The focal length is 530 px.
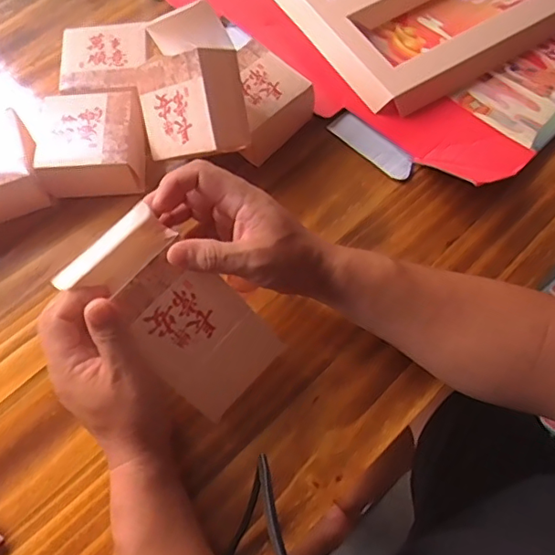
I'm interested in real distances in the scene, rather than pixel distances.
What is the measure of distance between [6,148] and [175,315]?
10.23 inches

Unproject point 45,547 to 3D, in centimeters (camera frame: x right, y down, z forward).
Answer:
(-17.8, 20.7, 40.8)

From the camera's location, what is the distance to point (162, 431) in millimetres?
385

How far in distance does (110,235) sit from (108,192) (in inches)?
7.08

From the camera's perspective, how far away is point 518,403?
415 mm

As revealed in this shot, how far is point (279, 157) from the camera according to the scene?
55.7 centimetres

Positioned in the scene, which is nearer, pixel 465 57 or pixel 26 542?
pixel 26 542

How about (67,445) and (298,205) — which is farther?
(298,205)

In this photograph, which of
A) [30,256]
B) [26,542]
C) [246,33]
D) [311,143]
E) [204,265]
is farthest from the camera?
[246,33]

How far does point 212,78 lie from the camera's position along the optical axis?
456mm

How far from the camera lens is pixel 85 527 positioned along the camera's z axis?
414 millimetres

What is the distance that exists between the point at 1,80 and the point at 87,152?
0.150 metres

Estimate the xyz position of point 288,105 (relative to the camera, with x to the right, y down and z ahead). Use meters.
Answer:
(0.011, -0.166, 0.515)

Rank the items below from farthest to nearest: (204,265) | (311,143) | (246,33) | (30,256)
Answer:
(246,33)
(311,143)
(30,256)
(204,265)

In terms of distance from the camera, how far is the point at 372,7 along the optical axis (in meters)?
0.606

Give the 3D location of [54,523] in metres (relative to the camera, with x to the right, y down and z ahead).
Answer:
(-0.174, 0.192, 0.414)

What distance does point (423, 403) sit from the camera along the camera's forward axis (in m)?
0.448

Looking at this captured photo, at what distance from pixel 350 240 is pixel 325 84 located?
0.185 m

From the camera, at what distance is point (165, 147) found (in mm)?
497

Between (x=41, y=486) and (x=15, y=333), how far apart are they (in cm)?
13.6

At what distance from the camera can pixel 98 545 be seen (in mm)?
408

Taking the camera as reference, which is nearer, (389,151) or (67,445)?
(67,445)

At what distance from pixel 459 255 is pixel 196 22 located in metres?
0.321
